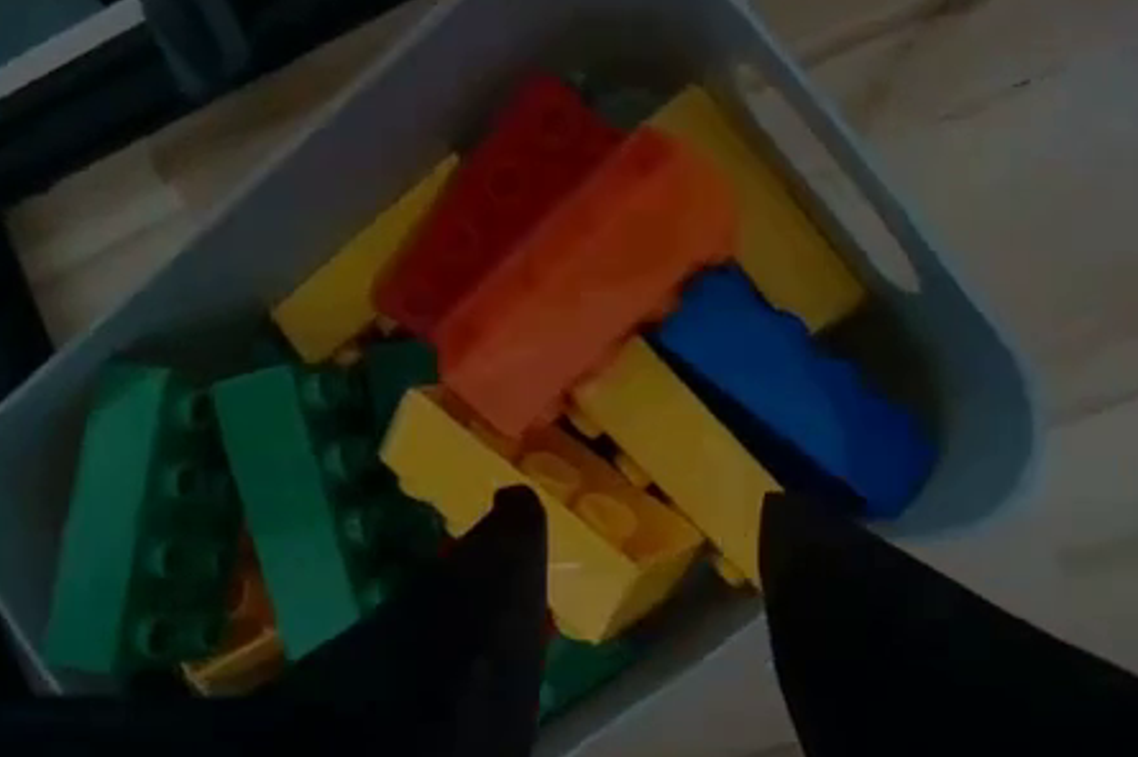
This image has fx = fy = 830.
The orange brick at (640, 228), when compared with the blue block at (840, 443) in the photo, sits on the left.
In image terms, the vertical direction the blue block at (840, 443) must move to reach the orange brick at (640, 228) is up.
